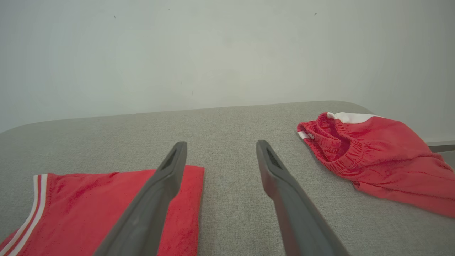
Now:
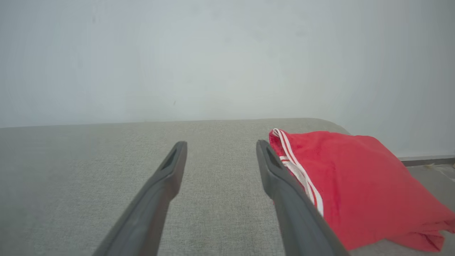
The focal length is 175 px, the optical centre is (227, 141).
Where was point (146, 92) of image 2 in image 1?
[166, 84]
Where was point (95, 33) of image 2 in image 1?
[117, 29]
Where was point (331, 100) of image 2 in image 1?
[352, 83]
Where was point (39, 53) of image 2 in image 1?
[66, 50]
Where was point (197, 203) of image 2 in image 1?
[223, 176]
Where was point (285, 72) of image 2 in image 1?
[303, 55]
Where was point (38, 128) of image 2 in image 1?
[70, 120]
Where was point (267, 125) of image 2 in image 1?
[287, 108]
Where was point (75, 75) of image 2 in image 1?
[99, 70]
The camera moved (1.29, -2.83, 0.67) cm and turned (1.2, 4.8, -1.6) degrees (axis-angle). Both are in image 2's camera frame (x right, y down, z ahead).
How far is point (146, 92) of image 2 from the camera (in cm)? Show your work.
Same point in image 1: (166, 84)
Lens distortion: small
With the camera's turn undone = (166, 84) rotated by (-1.2, -4.8, 1.6) degrees = (151, 84)
Disparity in y = 84 - 92 = -8 px, too small to triangulate
Depth by eye ≈ 55.2 cm
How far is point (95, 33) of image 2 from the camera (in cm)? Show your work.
Same point in image 1: (117, 29)
Lens distortion: small
With the camera's turn undone = (117, 29) rotated by (-1.2, -4.8, 1.6) degrees = (100, 24)
Disparity in y = 24 - 33 = -9 px, too small to triangulate
Depth by eye ≈ 46.2 cm
